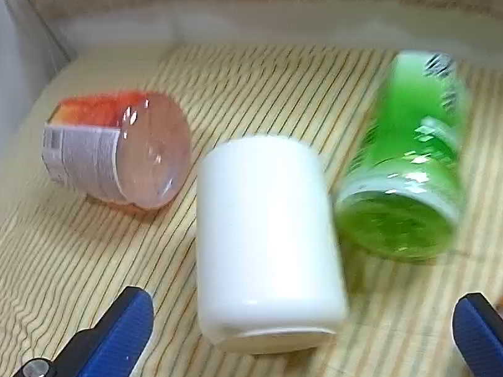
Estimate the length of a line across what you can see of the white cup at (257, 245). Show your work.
Real size ≈ 6.5 cm
Endpoints: (196, 254), (334, 235)
Size in the image = √((334 − 196)² + (254 − 235)²) = 139 px
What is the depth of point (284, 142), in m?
0.193
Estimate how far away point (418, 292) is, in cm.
20.0
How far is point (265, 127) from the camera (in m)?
0.293
